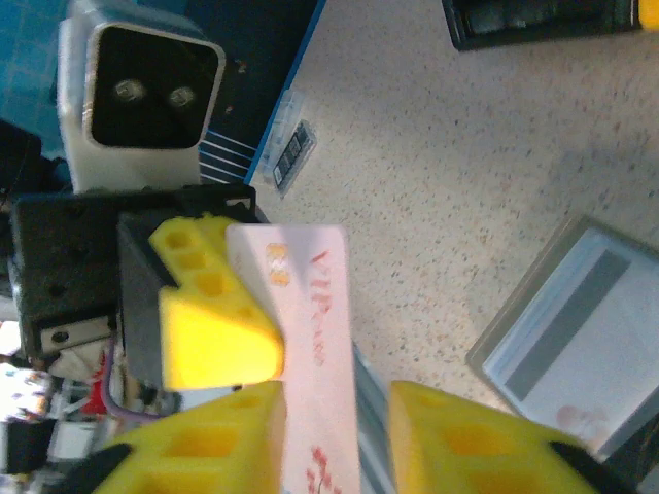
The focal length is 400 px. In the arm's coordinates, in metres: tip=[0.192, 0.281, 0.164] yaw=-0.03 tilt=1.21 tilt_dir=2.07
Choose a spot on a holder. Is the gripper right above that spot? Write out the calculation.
Holder: at (577, 329)
Going straight down, the gripper lands at: (359, 402)
Error right in the picture ≈ -0.002 m
Error up in the picture ≈ 0.042 m
Picture right, in the arm's axes = (cos(yaw), sin(yaw)) = (cos(-0.03), sin(-0.03)) = (1.000, -0.030)
Picture up, in the arm's axes = (-sin(yaw), cos(yaw)) = (0.030, 1.000)
Move = error right * picture right + error up * picture up = -0.002 * (1.000, -0.030) + 0.042 * (0.030, 1.000) = (-0.001, 0.042) m
New position = tip + move = (0.192, 0.281) + (-0.001, 0.042) = (0.191, 0.323) m
Distance to move = sqrt((-0.001)^2 + 0.042^2) = 0.042 m
Lined up (within 0.02 m)? 0.042 >= 0.02, so no
